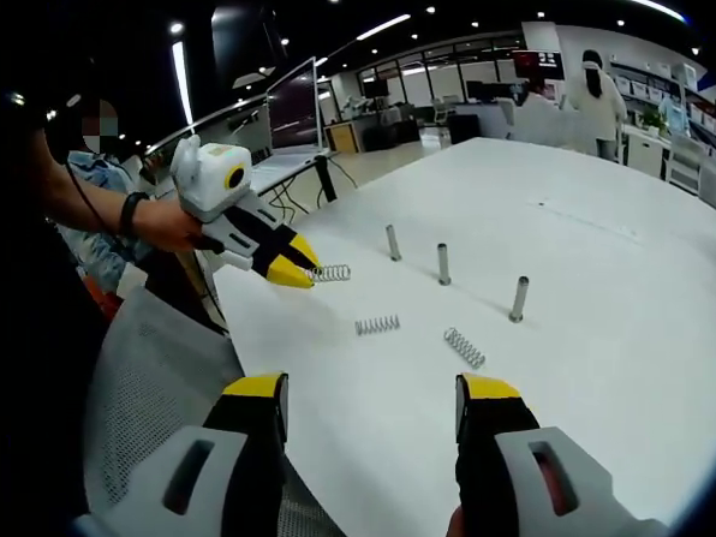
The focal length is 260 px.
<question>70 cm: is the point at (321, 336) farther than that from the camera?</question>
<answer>No</answer>
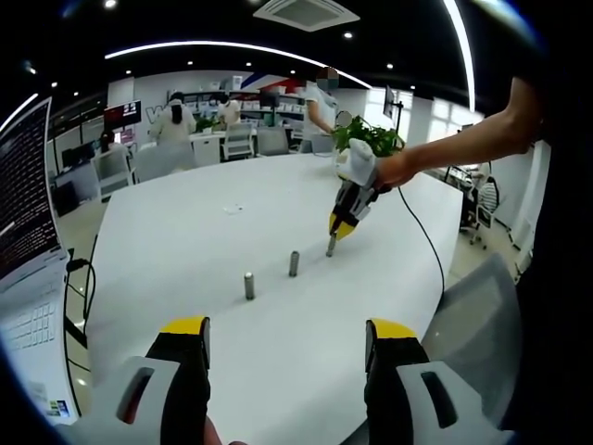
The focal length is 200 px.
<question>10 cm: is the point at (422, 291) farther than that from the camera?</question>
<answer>Yes</answer>
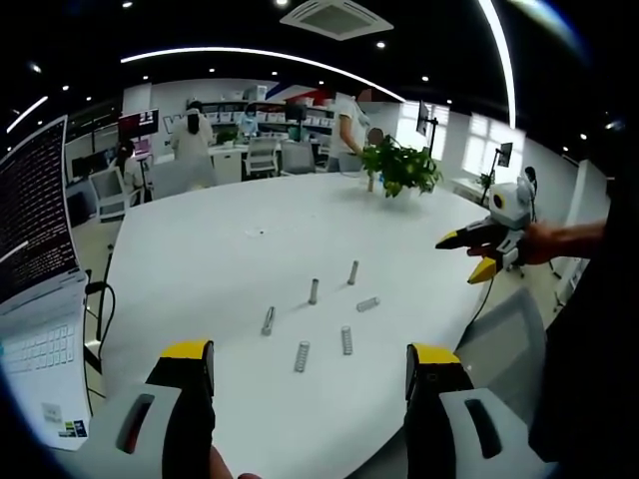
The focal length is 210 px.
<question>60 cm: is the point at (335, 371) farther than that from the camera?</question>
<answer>No</answer>
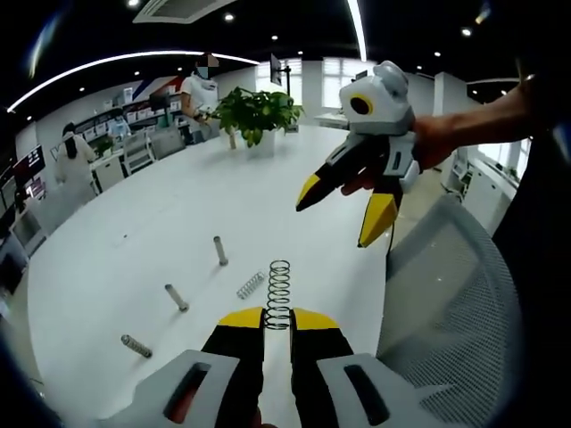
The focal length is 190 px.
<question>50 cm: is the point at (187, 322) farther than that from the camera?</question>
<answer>No</answer>
